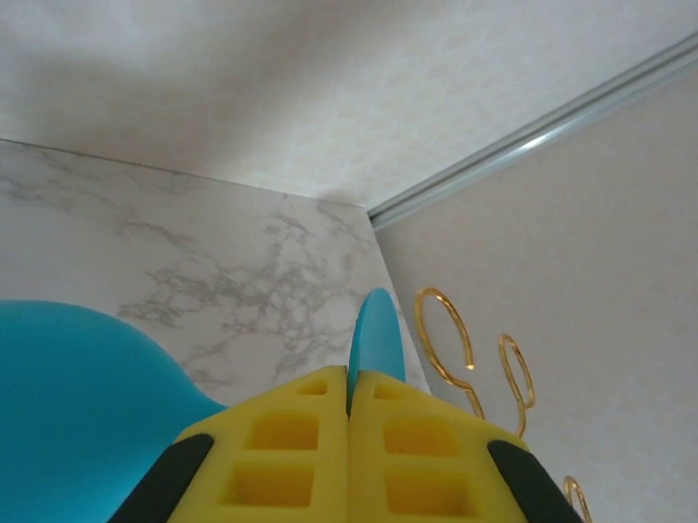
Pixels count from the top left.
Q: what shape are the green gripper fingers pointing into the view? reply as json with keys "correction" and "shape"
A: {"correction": "the gripper fingers are yellow, not green", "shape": "tapered, with rectangular recesses"}
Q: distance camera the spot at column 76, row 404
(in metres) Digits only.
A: 0.111
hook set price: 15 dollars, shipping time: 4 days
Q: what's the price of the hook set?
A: 15 dollars
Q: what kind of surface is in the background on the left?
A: it's a white surface with grey marble-style veining.
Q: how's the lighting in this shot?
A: dim and soft, with some shadow
